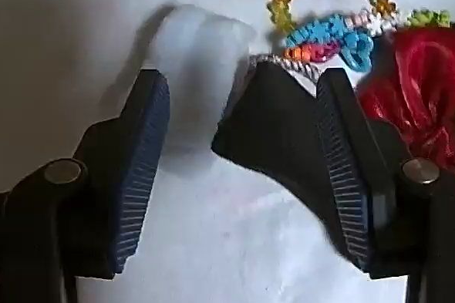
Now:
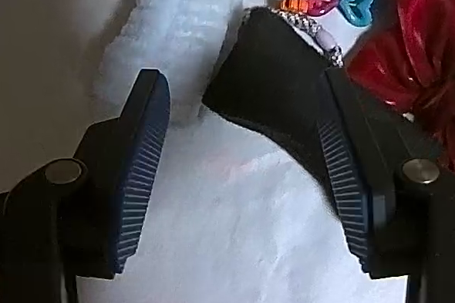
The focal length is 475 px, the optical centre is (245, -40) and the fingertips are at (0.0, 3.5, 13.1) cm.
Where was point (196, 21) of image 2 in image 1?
[204, 73]
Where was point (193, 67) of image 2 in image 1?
[202, 115]
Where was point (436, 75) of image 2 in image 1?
[431, 120]
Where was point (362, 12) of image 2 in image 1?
[361, 59]
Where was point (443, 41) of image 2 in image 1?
[439, 87]
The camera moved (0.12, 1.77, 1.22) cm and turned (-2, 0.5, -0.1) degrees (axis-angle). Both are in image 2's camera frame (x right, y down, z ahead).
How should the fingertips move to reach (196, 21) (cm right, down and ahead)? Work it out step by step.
In image 1: (204, 73)
Lens distortion: small
With the camera's turn undone = (204, 73) rotated by (2, -0.5, 0.1) degrees = (200, 56)
Disparity in y = 56 - 21 = 35 px
Pixels from centre = 56 - (-40) = 96 px
Depth = (focal length · move down - pixels from centre · move ahead) / disparity = (475 · 1.77 - 96 · 1.22) / 35 = (840.75 - 117.12) / 35 = 723.63 / 35 = 20.7 cm
Right of the camera = (x - centre x) · depth / focal length = (196 - 245) · 20.7 / 475 = -2.1 cm
Down from the camera = (y - centre y) · depth / focal length = (21 - (-40)) · 20.7 / 475 = 2.7 cm
Offset = (right, down, depth) - fingertips = (-2.1, 2.7, 20.7) - (0.0, 3.5, 13.1) = (-2.1, -0.8, 7.6) cm
Is that point where the fingertips would close? no
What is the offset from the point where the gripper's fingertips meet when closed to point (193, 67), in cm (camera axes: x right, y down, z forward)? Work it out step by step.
In image 1: (202, 115)
Lens distortion: too large to triangulate
Estimated depth ≈ 19.4 cm
Right of the camera = (x - centre x) · depth / focal length = (193 - 245) · 19.4 / 475 = -2.1 cm
Down from the camera = (y - centre y) · depth / focal length = (67 - (-40)) · 19.4 / 475 = 4.4 cm
Offset = (right, down, depth) - fingertips = (-2.1, 4.4, 19.4) - (0.0, 3.5, 13.1) = (-2.1, 0.9, 6.3) cm
Is that point where the fingertips would close? no
